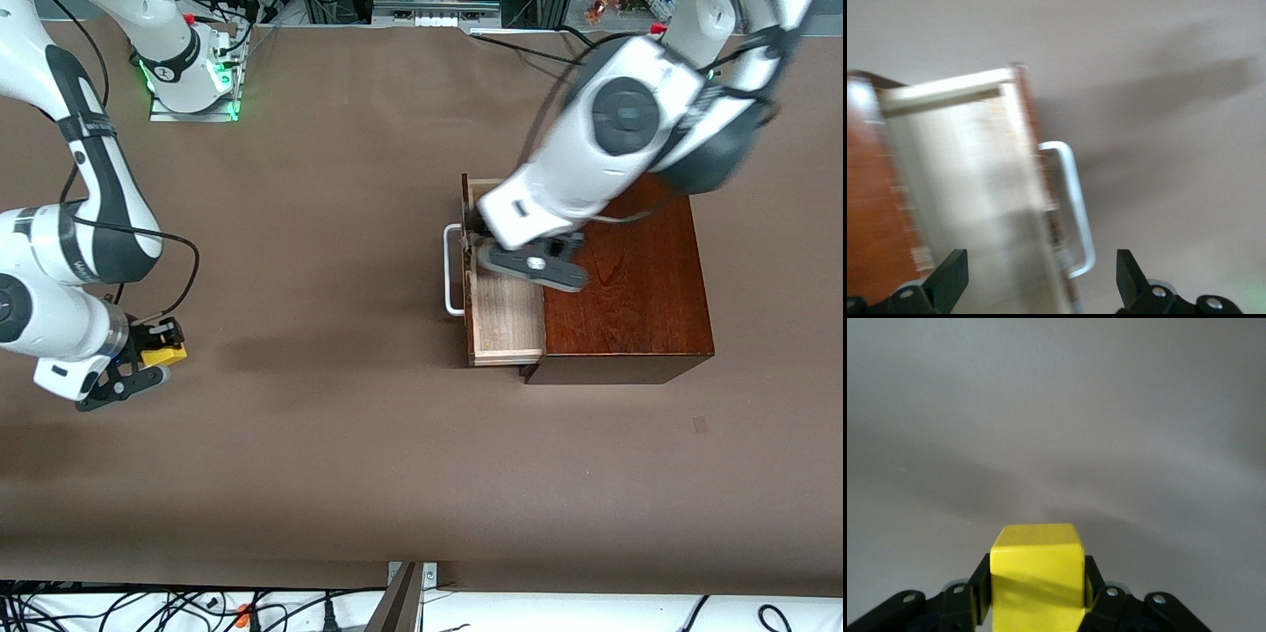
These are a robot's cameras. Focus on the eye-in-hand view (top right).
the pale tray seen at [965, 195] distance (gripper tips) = 17cm
